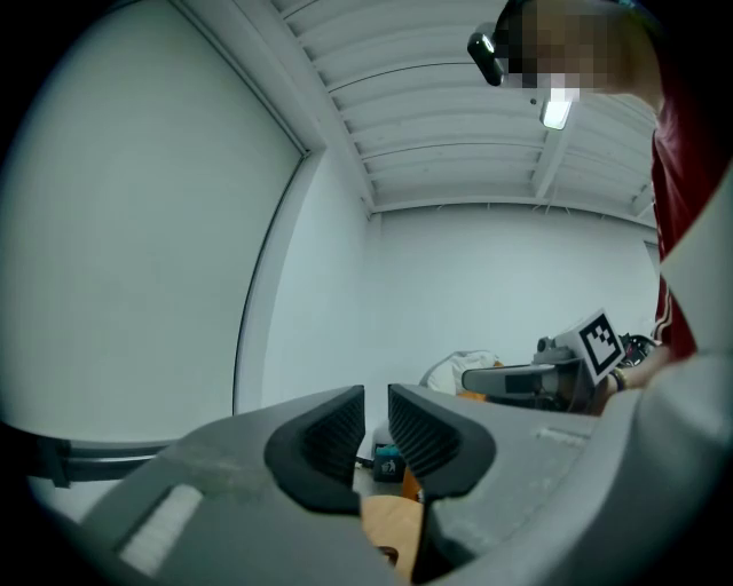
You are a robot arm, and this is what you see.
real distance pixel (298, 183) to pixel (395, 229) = 120 cm
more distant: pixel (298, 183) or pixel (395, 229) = pixel (395, 229)
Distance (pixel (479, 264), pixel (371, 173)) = 151 cm
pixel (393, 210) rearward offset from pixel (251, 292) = 112 cm
